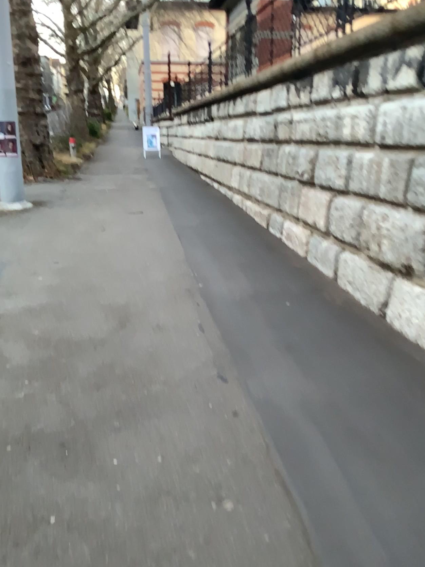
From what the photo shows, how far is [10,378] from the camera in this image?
352cm

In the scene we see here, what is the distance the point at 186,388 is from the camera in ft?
10.9

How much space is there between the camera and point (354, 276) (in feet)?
16.2

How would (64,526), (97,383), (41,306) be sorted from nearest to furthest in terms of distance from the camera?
(64,526) → (97,383) → (41,306)

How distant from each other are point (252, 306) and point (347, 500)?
251 cm

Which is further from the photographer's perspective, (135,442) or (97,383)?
(97,383)

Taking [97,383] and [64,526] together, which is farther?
[97,383]

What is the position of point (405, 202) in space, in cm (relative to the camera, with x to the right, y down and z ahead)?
(151, -63, 418)

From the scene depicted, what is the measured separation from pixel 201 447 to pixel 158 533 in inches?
23.9

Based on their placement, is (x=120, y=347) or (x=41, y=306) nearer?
(x=120, y=347)

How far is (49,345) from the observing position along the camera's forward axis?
4.01 metres

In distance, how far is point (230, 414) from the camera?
9.86 feet

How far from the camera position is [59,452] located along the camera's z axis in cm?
270

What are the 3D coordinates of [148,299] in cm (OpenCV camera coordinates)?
(-58, 14, 490)

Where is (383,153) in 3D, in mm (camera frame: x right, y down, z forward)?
(1463, -1111, 4592)

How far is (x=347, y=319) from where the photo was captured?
4391 mm

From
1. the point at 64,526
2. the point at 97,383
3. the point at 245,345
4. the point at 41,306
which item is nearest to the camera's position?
the point at 64,526

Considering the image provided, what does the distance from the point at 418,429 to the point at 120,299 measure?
2.91 m

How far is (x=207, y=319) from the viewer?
4.42 metres

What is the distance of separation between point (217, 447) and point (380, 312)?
7.60 ft

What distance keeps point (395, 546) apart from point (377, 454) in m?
0.59

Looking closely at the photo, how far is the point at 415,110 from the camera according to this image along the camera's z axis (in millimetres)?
4109

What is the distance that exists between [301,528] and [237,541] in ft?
0.86
